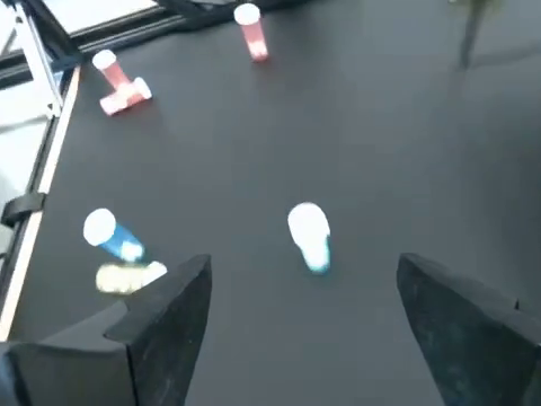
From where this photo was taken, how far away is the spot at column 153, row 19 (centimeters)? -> Approximately 56.5 centimeters.
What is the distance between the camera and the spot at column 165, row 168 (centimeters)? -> Approximately 41.8 centimeters.
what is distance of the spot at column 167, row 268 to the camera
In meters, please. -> Approximately 0.347 meters.
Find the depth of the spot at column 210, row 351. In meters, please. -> Approximately 0.297 meters.
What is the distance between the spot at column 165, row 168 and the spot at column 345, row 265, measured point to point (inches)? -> Approximately 9.2 inches.
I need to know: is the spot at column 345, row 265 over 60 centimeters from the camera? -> No.
